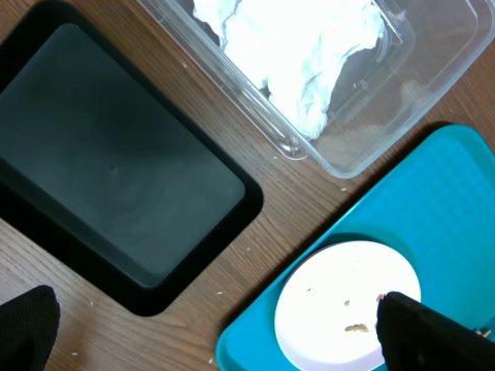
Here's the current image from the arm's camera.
How far apart are the fingertips and the teal tray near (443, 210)? Answer in cm. The gap is 42.6 cm.
